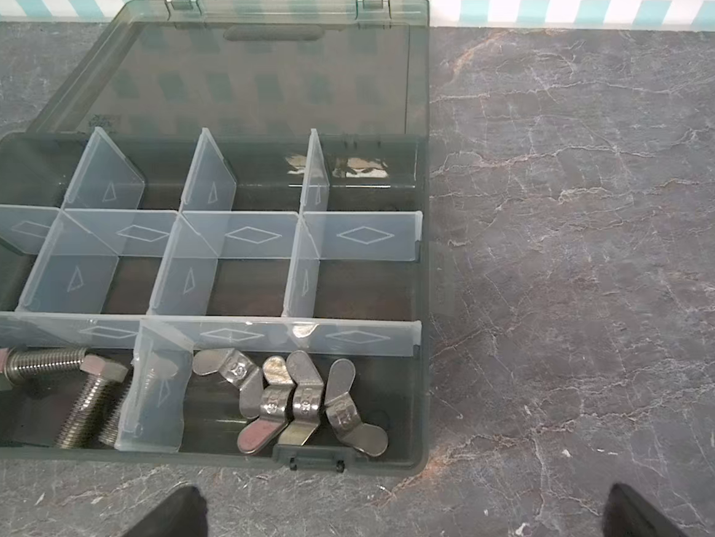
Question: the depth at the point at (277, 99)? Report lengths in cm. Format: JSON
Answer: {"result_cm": 38.1}

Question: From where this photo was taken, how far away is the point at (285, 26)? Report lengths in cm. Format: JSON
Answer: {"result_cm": 42.3}

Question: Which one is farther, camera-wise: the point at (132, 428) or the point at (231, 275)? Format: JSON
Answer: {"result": "point at (231, 275)"}

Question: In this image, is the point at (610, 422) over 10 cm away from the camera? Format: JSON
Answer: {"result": true}

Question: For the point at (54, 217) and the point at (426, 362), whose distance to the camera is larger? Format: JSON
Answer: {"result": "point at (54, 217)"}

